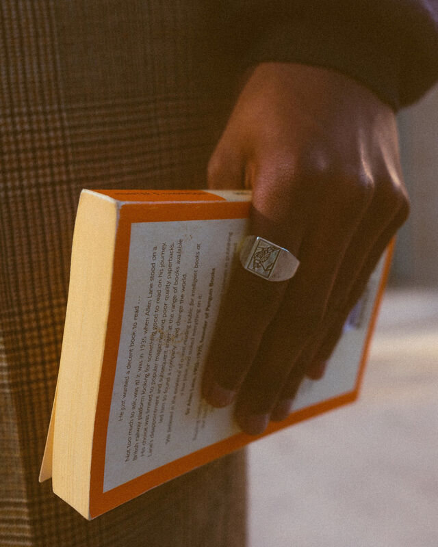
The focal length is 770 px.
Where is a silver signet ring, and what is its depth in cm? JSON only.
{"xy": [267, 259], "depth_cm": 30.4}
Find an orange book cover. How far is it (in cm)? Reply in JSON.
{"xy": [177, 343], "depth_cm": 31.3}
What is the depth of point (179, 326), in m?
0.310
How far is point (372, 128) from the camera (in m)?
0.332
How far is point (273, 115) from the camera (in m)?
0.314
